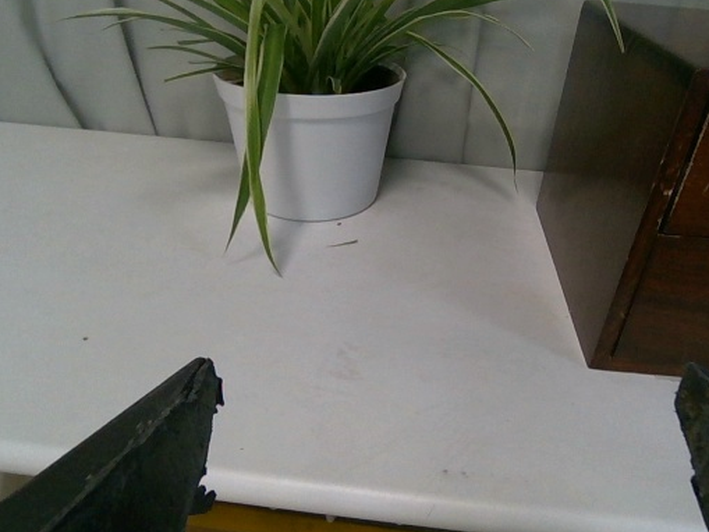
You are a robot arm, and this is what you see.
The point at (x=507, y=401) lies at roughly 37.2 cm from the camera.
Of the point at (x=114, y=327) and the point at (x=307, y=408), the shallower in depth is the point at (x=307, y=408).
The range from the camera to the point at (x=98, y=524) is 6.8 cm.
